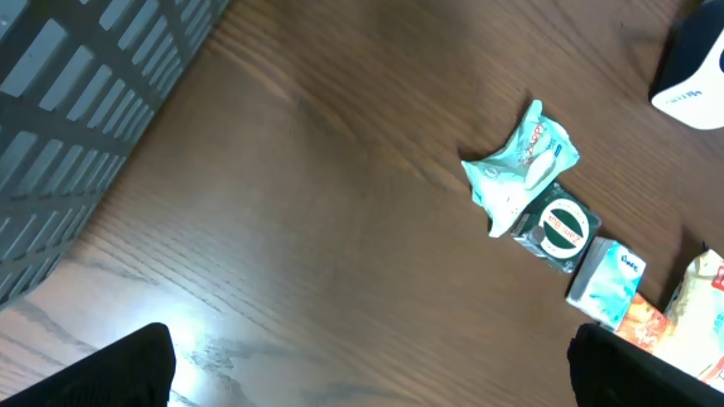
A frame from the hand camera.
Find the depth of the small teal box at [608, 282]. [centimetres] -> 38.4
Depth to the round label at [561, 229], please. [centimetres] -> 38.1
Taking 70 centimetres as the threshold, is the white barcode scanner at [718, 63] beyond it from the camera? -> no
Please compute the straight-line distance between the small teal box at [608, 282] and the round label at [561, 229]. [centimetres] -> 6.9
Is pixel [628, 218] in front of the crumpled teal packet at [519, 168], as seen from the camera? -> no
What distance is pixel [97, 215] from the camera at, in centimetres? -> 31.7
